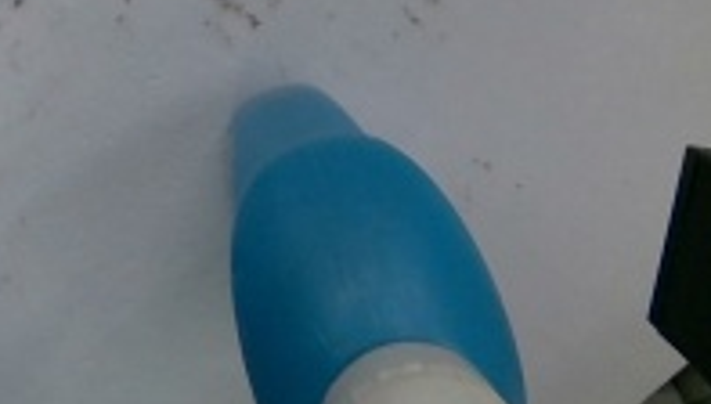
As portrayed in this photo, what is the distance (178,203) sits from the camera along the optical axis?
11.90 inches

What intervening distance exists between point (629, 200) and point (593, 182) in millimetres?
17

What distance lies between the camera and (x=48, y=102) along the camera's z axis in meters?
0.285

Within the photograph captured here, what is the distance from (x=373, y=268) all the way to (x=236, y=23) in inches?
6.80

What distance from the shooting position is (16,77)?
0.921 ft

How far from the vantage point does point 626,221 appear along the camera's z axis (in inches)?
13.25

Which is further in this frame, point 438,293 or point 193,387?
point 193,387

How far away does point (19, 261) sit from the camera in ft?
0.970

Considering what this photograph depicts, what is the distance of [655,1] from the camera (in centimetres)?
32.0

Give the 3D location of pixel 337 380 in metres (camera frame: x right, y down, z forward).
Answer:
(-0.004, 0.031, 0.140)

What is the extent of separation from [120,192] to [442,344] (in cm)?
18.8

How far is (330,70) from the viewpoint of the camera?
0.302 metres

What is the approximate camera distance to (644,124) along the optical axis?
1.080ft

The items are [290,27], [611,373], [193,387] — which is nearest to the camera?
[290,27]

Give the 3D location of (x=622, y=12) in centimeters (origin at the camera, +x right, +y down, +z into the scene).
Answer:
(10.0, -7.3, 31.8)

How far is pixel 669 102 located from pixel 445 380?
23.5 cm

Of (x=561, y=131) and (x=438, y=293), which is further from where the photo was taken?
(x=561, y=131)
